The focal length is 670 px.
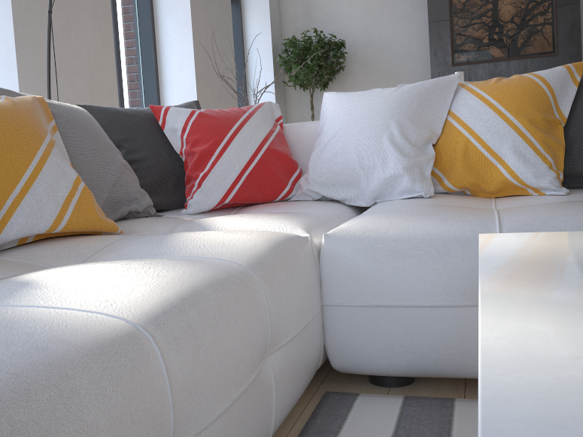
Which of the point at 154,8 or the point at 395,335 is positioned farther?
the point at 154,8

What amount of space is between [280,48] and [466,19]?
2.15m

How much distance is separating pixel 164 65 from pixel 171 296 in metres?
4.91

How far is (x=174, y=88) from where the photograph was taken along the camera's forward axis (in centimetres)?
557

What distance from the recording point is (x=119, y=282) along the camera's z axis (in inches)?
38.7

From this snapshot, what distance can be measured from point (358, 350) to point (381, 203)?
25.2 inches

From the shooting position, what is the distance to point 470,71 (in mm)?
7245

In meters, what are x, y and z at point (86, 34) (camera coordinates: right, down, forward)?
(-1.24, -1.11, 3.95)

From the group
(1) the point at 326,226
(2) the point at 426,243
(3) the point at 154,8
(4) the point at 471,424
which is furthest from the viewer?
(3) the point at 154,8

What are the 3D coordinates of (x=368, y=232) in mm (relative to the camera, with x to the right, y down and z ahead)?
(185, 32, 1617)

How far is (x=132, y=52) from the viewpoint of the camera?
5430 millimetres

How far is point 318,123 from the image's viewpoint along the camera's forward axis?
101 inches

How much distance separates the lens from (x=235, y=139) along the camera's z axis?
2.29m

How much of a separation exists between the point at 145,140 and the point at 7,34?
1502mm

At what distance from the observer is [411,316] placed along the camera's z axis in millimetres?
1573

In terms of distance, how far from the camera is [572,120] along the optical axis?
210 cm

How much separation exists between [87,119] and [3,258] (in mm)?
735

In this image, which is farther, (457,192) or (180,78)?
(180,78)

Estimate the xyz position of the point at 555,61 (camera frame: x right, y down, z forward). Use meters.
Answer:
(2.73, -1.63, 7.02)

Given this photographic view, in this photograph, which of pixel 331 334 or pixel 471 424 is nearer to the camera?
pixel 471 424

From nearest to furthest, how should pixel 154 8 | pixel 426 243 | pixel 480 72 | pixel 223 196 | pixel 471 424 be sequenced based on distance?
1. pixel 471 424
2. pixel 426 243
3. pixel 223 196
4. pixel 154 8
5. pixel 480 72

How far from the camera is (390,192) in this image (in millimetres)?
2164

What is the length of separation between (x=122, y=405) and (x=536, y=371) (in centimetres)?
45
